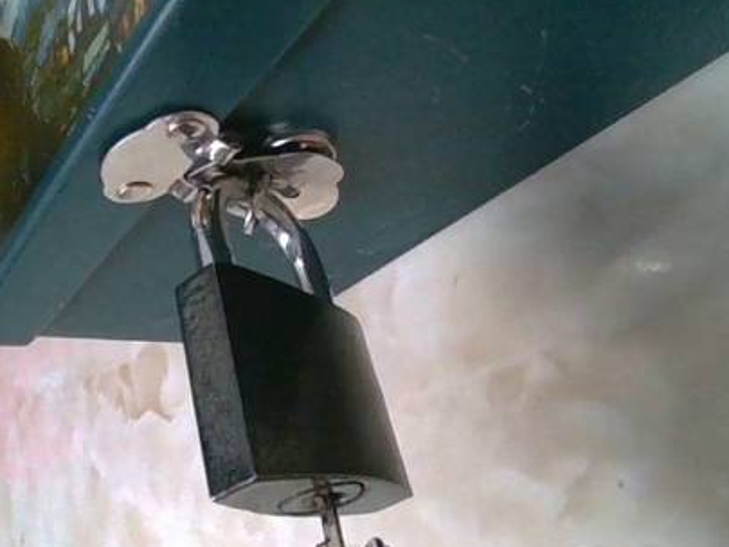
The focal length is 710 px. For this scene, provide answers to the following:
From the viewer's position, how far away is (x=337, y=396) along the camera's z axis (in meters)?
0.081

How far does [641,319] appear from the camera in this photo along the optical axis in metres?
0.110

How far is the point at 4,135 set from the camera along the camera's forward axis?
0.116m

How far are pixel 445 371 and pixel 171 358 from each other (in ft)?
0.386

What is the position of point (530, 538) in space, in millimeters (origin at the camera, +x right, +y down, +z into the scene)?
(29, 46, 120)

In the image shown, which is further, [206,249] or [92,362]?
[92,362]

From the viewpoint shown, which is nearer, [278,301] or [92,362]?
[278,301]

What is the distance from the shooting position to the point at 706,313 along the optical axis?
0.103 metres

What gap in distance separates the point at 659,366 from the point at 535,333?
0.023 metres

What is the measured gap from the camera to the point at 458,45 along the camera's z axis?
0.293 feet

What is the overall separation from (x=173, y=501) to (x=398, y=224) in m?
0.133

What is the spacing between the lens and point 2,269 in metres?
0.112

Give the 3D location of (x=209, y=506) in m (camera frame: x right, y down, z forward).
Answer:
(-0.045, 0.068, 0.200)

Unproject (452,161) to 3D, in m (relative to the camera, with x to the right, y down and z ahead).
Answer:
(0.014, -0.018, 0.117)

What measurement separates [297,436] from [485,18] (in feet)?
0.173

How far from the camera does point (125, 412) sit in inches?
9.87

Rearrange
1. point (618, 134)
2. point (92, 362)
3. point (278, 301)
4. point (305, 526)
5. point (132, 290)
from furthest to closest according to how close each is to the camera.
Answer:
point (92, 362), point (305, 526), point (132, 290), point (618, 134), point (278, 301)

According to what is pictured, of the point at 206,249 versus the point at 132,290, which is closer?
the point at 206,249

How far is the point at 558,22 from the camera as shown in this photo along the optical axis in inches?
3.52

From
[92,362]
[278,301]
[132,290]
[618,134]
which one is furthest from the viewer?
[92,362]

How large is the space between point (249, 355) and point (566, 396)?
0.206ft

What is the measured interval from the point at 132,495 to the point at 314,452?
191mm

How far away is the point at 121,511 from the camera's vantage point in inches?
9.67
